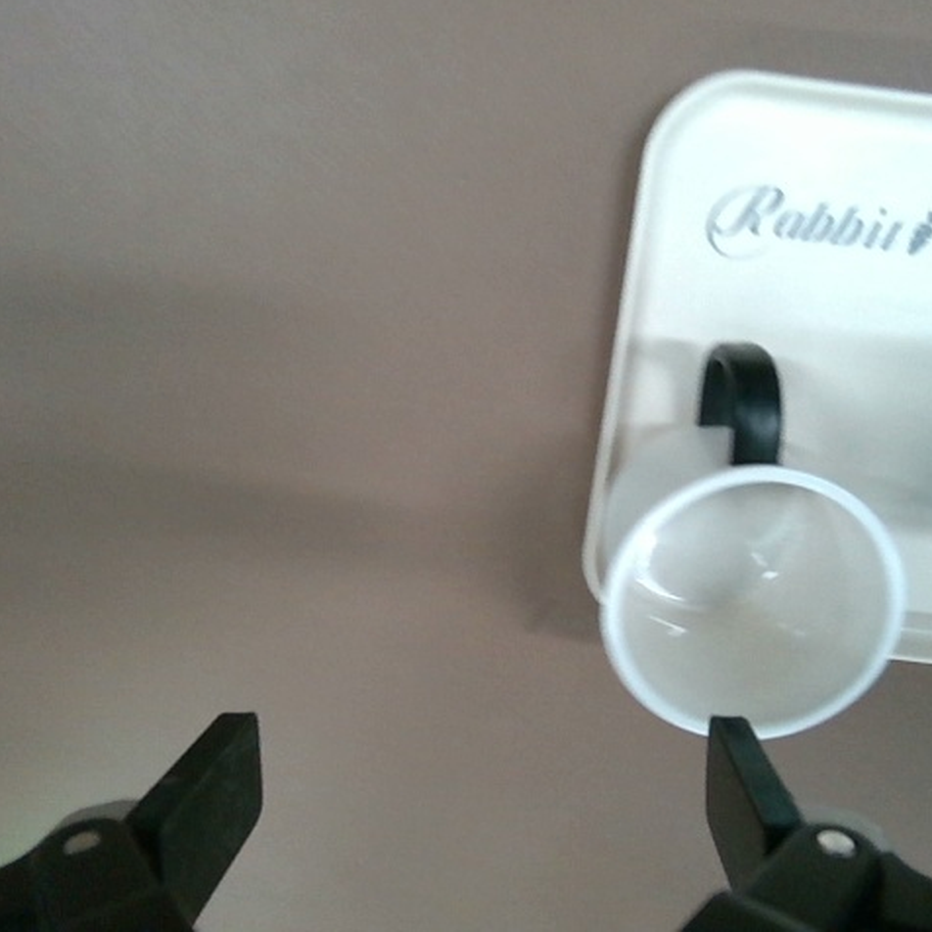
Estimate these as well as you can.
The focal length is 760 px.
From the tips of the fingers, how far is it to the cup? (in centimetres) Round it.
19 centimeters.
